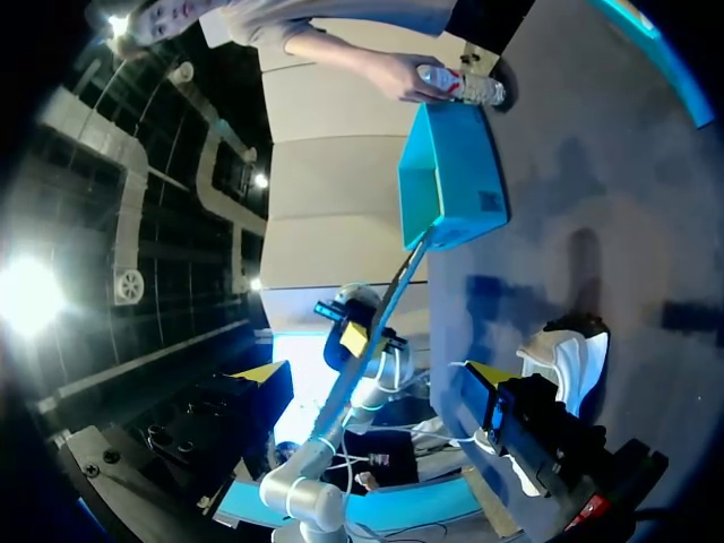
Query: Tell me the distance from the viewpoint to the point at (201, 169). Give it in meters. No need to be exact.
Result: Approximately 3.38 m.
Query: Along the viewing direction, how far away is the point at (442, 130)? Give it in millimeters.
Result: That's 401 mm.
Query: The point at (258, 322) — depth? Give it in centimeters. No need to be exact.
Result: Roughly 568 cm.
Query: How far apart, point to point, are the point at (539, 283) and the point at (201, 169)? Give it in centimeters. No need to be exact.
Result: The distance is about 530 cm.
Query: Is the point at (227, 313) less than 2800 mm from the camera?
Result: No.
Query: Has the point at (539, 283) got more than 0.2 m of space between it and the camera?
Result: Yes.
